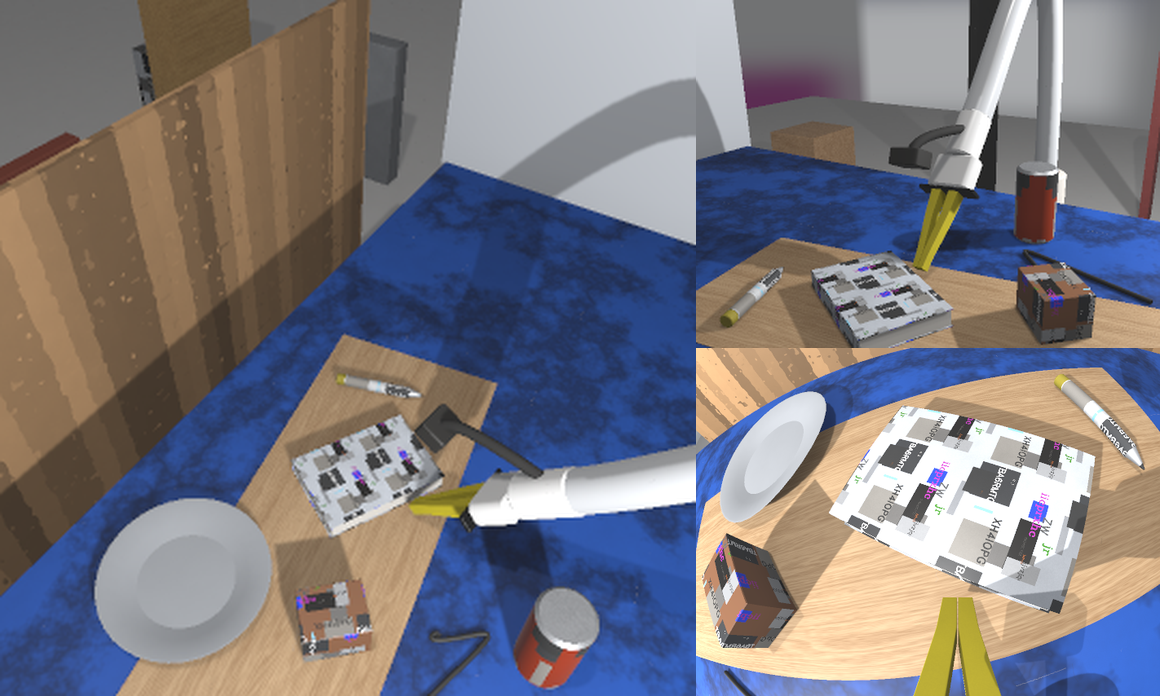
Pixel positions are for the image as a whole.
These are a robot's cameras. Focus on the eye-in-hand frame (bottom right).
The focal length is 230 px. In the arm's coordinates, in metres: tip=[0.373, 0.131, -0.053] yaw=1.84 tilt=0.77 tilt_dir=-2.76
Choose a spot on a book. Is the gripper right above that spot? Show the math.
Book: at (974, 503)
Spot straight below the gripper: (960, 606)
Offset right in the picture ≈ 0.012 m
Offset up in the picture ≈ 0.064 m
Picture right, in the arm's axes = (cos(yaw), sin(yaw)) = (cos(1.84), sin(1.84)) = (-0.266, 0.964)
Picture up, in the arm's axes = (-sin(yaw), cos(yaw)) = (-0.964, -0.266)
Move = offset right × picture right + offset up × picture up = 0.012 × (-0.266, 0.964) + 0.064 × (-0.964, -0.266) = (-0.065, -0.005) m
Target = tip + move = (0.373, 0.131) + (-0.065, -0.005) = (0.308, 0.126) m
Length of the move = √((-0.065)² + (-0.005)²) = 0.065 m
Lined up (within 0.02 m)? 0.065 ≥ 0.02, so no
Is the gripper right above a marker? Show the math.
Marker: at (1100, 419)
Spot straight below the gripper: (960, 606)
Offset right in the picture ≈ 0.141 m
Offset up in the picture ≈ 0.154 m
Picture right, in the arm's axes = (cos(yaw), sin(yaw)) = (cos(1.84), sin(1.84)) = (-0.266, 0.964)
Picture up, in the arm's axes = (-sin(yaw), cos(yaw)) = (-0.964, -0.266)
Move = offset right × picture right + offset up × picture up = 0.141 × (-0.266, 0.964) + 0.154 × (-0.964, -0.266) = (-0.186, 0.095) m
Target = tip + move = (0.373, 0.131) + (-0.186, 0.095) = (0.187, 0.226) m
Length of the move = √((-0.186)² + 0.095²) = 0.209 m
Lined up (within 0.02 m)? 0.209 ≥ 0.02, so no
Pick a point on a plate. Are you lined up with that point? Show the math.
Plate: at (770, 455)
Spot straight below the gripper: (960, 606)
Offset right in the picture ≈ -0.255 m
Offset up in the picture ≈ 0.167 m
Picture right, in the arm's axes = (cos(yaw), sin(yaw)) = (cos(1.84), sin(1.84)) = (-0.266, 0.964)
Picture up, in the arm's axes = (-sin(yaw), cos(yaw)) = (-0.964, -0.266)
Move = offset right × picture right + offset up × picture up = -0.255 × (-0.266, 0.964) + 0.167 × (-0.964, -0.266) = (-0.093, -0.290) m
Target = tip + move = (0.373, 0.131) + (-0.093, -0.290) = (0.280, -0.159) m
Length of the move = √((-0.093)² + (-0.290)²) = 0.305 m
Lined up (within 0.02 m)? 0.305 ≥ 0.02, so no
